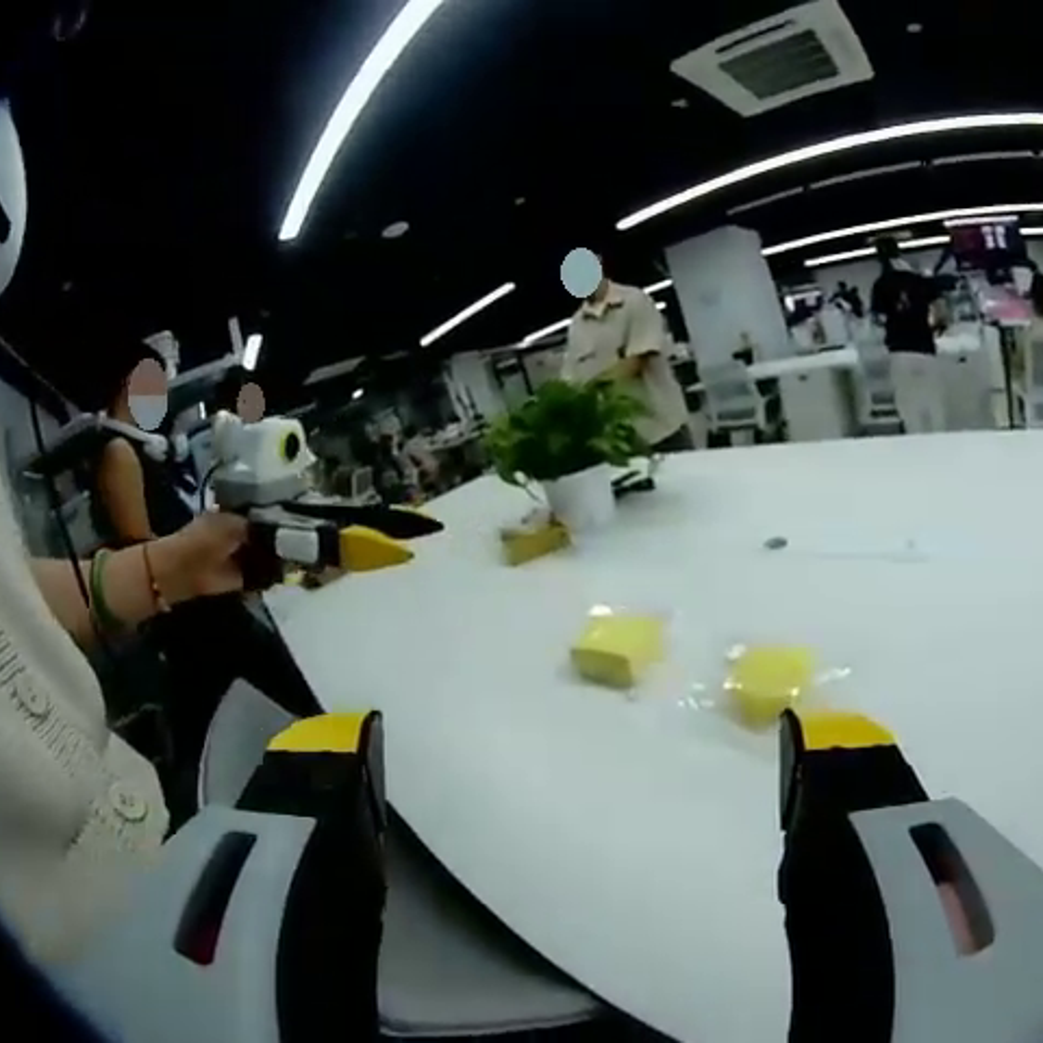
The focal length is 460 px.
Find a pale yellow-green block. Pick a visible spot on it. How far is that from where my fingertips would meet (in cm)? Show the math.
Where the fingertips would meet: at (617, 702), depth ≈ 12.8 cm
Pale yellow-green block: at (616, 650), depth ≈ 46.6 cm
Ahead = object depth − fingertip depth = 46.6 − 12.8 = 33.8 cm
Right of the fingertips ≈ 2.7 cm
Down from the fingertips ≈ 8.7 cm
Distance = √(ahead² + right² + down²) = √(33.8² + 2.7² + 8.7²) = 35.0 cm
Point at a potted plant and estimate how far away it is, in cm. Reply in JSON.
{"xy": [559, 444], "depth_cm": 86.6}
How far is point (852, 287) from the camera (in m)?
4.759
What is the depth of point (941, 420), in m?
2.140
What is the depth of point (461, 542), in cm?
121.8
